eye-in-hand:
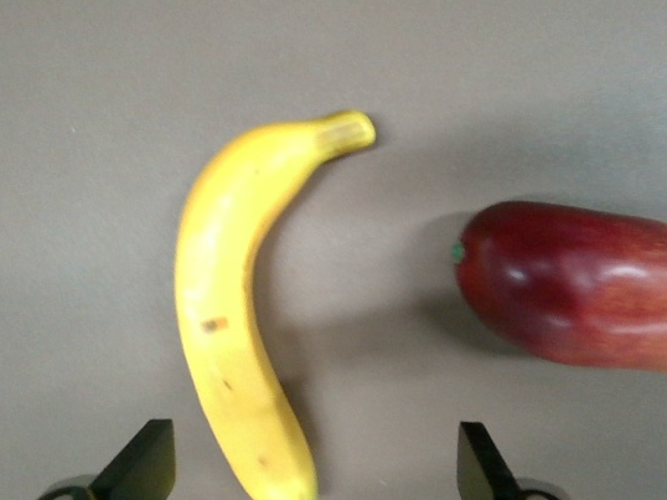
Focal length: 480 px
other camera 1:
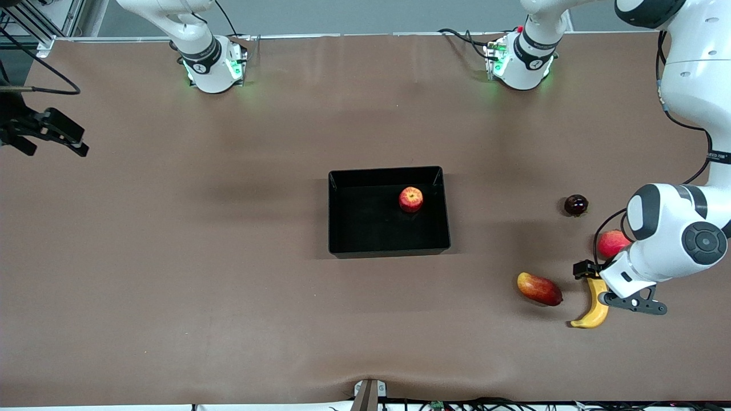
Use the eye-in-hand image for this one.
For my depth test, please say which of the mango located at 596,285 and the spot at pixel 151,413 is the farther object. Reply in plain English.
The spot at pixel 151,413 is the farther one.
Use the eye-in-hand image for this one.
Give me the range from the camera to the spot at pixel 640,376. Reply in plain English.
About 9.0 inches from the camera.
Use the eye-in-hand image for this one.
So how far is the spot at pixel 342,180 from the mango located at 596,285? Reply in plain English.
Best guess: 4.7 inches.
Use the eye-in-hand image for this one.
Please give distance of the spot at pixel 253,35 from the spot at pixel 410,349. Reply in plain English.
About 6.7 inches.
